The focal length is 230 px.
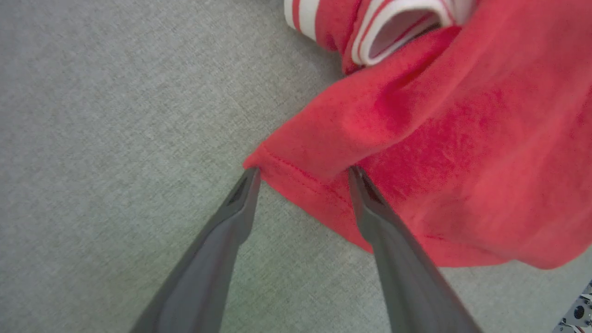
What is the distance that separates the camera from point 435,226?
119 mm

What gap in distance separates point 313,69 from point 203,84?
0.181 ft

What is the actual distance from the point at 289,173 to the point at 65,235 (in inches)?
4.22

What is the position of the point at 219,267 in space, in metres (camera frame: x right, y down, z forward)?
(-0.022, 0.033, 0.066)

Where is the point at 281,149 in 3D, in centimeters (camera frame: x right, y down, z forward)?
(-0.6, -0.4, 10.2)

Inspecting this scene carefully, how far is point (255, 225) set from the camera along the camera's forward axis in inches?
4.25

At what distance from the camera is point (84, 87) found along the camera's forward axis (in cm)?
10.3

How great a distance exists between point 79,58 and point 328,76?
0.12 metres

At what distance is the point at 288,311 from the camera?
109mm

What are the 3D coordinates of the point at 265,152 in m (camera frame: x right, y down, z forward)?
(-0.014, -0.002, 0.106)

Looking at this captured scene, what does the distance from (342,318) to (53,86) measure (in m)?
0.18

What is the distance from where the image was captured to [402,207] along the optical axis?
110 mm

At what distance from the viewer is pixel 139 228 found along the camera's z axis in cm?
10.2

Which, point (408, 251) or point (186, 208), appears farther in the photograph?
point (186, 208)

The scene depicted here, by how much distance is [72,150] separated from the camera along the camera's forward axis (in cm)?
10.0

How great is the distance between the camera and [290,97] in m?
0.11

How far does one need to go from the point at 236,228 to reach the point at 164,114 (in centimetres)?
6.8

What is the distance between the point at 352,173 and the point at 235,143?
0.06m

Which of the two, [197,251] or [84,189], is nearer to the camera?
[197,251]

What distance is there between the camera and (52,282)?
0.315 ft
